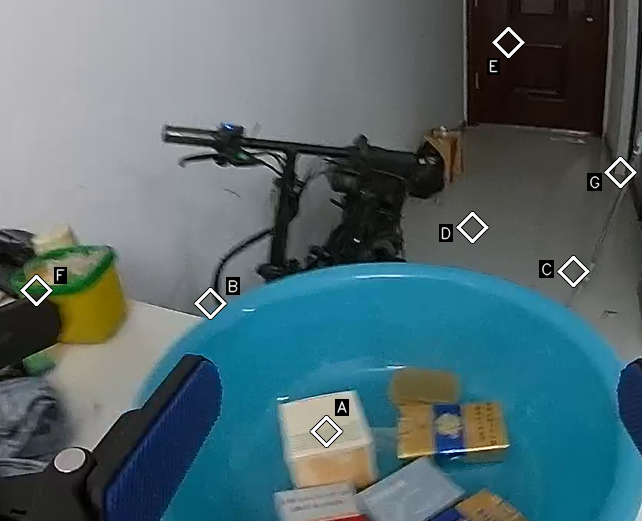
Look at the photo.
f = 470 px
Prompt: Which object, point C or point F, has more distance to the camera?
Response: point C

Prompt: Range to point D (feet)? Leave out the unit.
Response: 7.6

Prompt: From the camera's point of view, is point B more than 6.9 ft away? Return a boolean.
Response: false

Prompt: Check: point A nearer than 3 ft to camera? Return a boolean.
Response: true

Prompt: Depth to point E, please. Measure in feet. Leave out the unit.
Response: 11.1

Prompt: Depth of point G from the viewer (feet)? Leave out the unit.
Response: 8.8

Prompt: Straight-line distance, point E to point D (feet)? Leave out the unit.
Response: 6.9

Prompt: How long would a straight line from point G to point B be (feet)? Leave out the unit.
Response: 9.2

